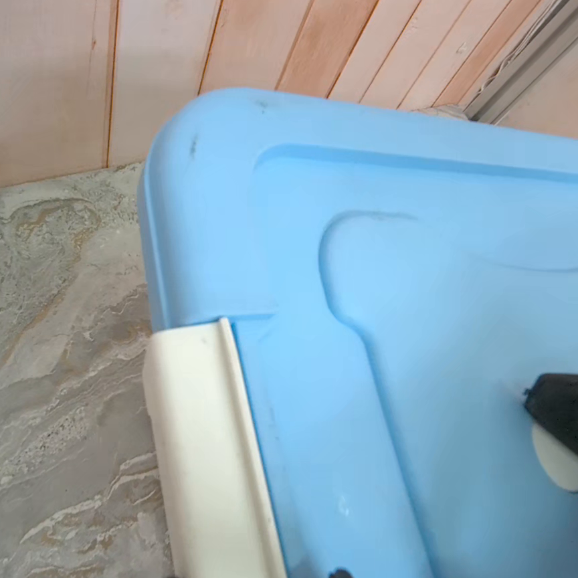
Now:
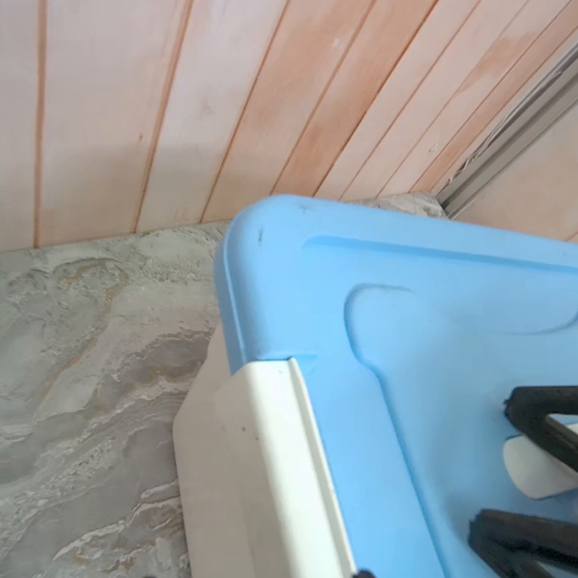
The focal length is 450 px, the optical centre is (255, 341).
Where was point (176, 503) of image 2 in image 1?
[157, 475]
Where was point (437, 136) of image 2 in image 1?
[467, 32]
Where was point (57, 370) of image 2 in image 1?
[19, 331]
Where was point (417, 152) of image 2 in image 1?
[441, 54]
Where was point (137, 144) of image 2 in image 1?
[90, 51]
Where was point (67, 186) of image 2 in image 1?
[12, 112]
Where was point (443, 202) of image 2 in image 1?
[473, 116]
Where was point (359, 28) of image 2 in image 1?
out of view
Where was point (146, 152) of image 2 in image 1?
[104, 61]
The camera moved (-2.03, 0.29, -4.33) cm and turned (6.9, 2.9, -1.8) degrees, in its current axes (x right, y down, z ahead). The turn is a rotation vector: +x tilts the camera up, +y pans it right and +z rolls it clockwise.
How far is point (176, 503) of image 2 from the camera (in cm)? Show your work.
In image 1: (157, 475)
Lens distortion: small, but non-square pixels can throw off triangulation
Depth ≈ 29.4 cm
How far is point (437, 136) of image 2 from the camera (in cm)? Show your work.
In image 1: (467, 32)
Lens distortion: small, but non-square pixels can throw off triangulation
Depth ≈ 51.3 cm
